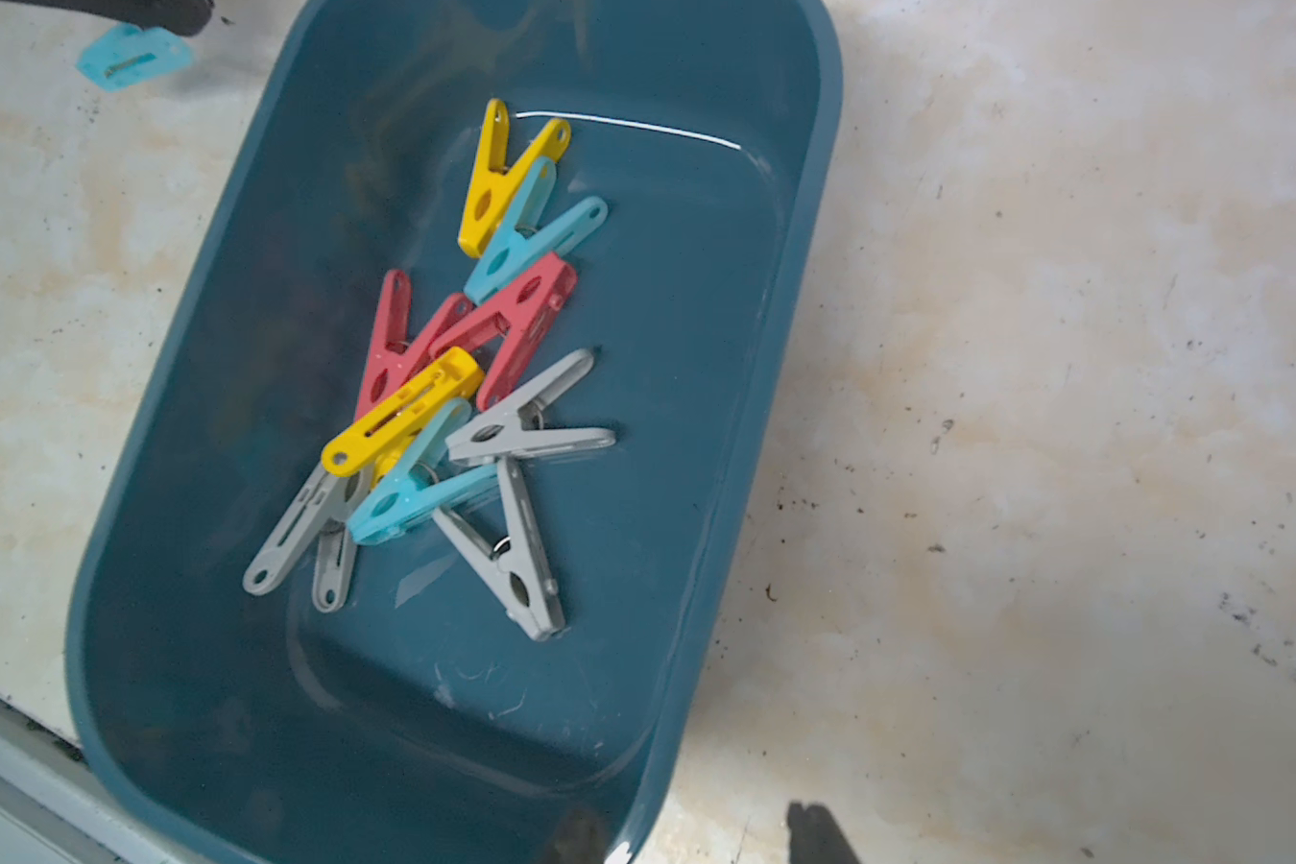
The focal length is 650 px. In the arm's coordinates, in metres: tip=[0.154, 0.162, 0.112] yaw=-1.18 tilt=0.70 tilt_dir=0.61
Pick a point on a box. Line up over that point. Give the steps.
Box: pixel (588, 38)
Where the gripper would land: (766, 696)
Gap right in the picture: about -0.060 m
Gap up in the picture: about 0.209 m
Picture right, in the arm's axes = (cos(yaw), sin(yaw)) = (cos(-1.18), sin(-1.18)) = (0.381, -0.925)
Picture up, in the arm's axes = (-sin(yaw), cos(yaw)) = (0.925, 0.381)
Move = gap right * picture right + gap up * picture up = -0.060 * (0.381, -0.925) + 0.209 * (0.925, 0.381) = (0.170, 0.135) m
Goal = tip + move = (0.154, 0.162) + (0.170, 0.135) = (0.324, 0.297) m
Distance to move = sqrt(0.170^2 + 0.135^2) = 0.217 m
Lined up already (within 0.02 m)? 0.217 >= 0.02, so no
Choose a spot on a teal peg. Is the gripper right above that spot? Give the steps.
Teal peg: pixel (134, 52)
Where the gripper would land: (766, 696)
Gap right in the picture: about -0.249 m
Gap up in the picture: about 0.224 m
Picture right, in the arm's axes = (cos(yaw), sin(yaw)) = (cos(-1.18), sin(-1.18)) = (0.381, -0.925)
Picture up, in the arm's axes = (-sin(yaw), cos(yaw)) = (0.925, 0.381)
Move = gap right * picture right + gap up * picture up = -0.249 * (0.381, -0.925) + 0.224 * (0.925, 0.381) = (0.112, 0.316) m
Goal = tip + move = (0.154, 0.162) + (0.112, 0.316) = (0.266, 0.478) m
Distance to move = sqrt(0.112^2 + 0.316^2) = 0.335 m
Lined up (within 0.02 m)? 0.335 >= 0.02, so no
